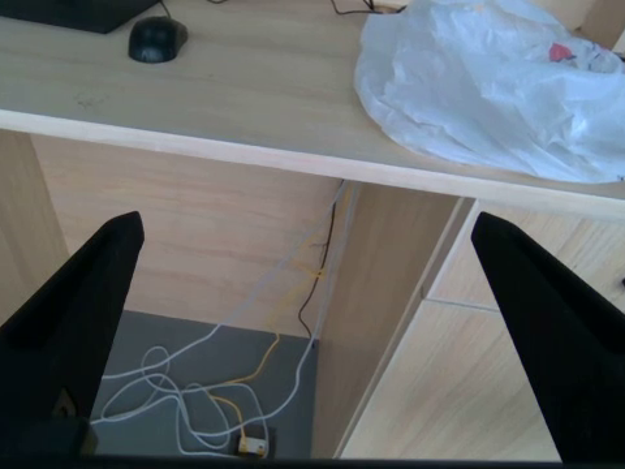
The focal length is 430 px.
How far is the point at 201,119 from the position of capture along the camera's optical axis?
35.4cm

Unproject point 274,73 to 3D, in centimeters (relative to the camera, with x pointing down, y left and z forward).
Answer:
(-16.8, 4.0, 45.0)

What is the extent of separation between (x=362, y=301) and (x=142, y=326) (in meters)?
0.801

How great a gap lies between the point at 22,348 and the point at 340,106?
14.59 inches

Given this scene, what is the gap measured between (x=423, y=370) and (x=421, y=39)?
37.4 centimetres

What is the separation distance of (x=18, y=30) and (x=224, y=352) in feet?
3.151

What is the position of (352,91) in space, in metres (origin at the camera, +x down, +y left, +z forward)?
(-0.143, -0.040, 0.438)

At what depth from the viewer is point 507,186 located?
0.342m

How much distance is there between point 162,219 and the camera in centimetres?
102.2

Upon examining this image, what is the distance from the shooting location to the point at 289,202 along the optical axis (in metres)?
0.965

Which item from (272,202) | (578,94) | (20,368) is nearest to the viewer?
(20,368)

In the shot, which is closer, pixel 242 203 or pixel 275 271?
pixel 242 203

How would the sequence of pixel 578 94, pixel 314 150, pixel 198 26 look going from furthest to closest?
pixel 198 26
pixel 314 150
pixel 578 94

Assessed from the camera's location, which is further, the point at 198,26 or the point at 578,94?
the point at 198,26

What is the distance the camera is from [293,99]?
1.330ft

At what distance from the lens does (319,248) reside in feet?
3.454

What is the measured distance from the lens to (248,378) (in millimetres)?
1182

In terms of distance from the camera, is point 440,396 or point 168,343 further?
point 168,343

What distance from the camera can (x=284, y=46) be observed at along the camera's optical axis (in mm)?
516

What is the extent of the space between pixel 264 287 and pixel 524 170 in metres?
0.893

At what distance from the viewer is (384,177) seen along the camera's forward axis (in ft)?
1.110

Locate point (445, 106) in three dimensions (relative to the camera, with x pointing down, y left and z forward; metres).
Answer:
(-0.098, -0.102, 0.340)
